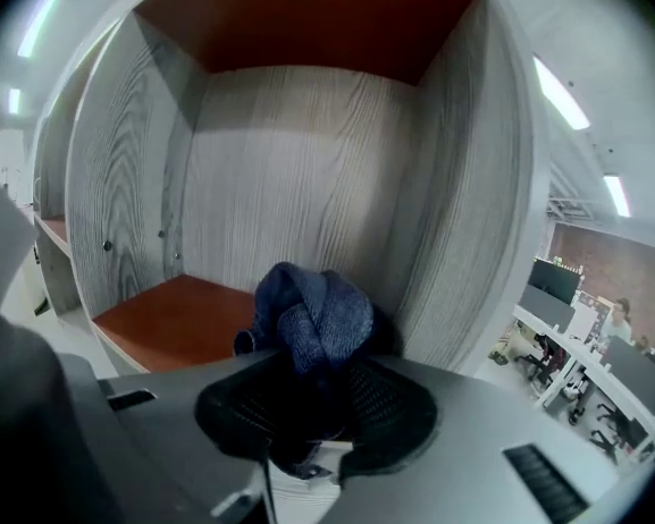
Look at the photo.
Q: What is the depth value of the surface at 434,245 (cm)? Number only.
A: 9.3
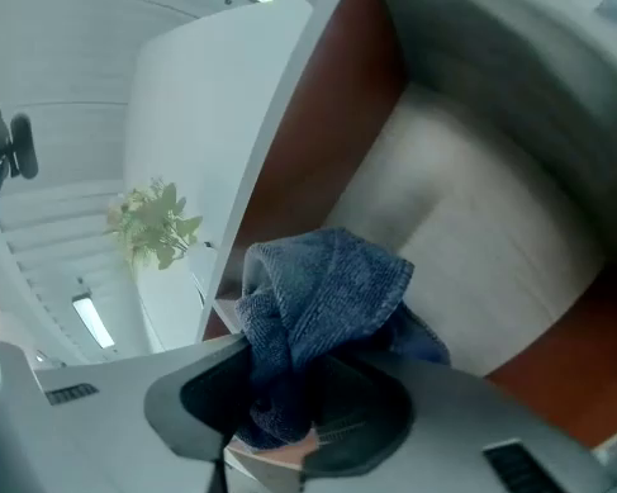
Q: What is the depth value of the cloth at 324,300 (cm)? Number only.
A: 8.1
